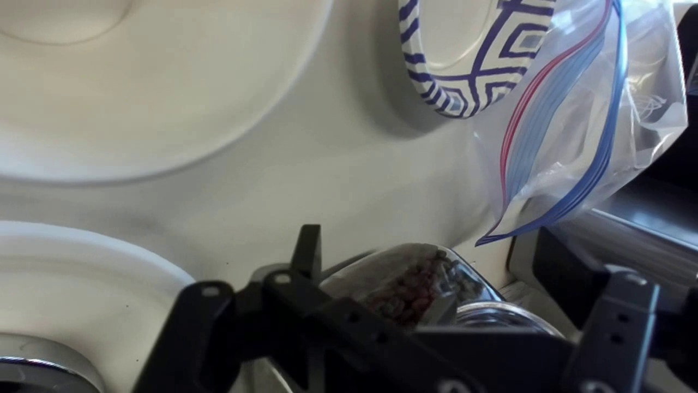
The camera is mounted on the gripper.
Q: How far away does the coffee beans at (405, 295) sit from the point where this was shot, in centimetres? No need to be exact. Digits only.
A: 22
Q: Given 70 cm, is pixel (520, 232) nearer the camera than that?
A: Yes
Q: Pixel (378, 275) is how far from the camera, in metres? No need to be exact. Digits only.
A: 0.24
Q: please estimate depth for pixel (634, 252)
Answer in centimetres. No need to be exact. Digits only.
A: 39
